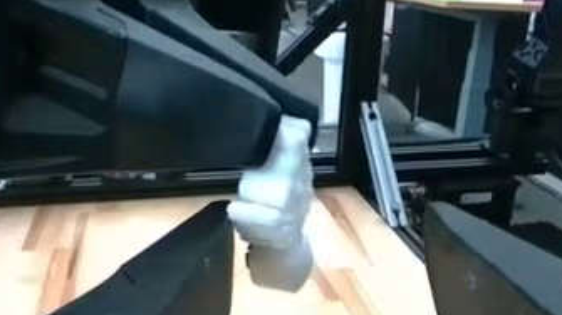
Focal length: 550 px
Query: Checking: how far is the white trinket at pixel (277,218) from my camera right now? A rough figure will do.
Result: 4 inches
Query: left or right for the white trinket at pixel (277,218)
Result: Left
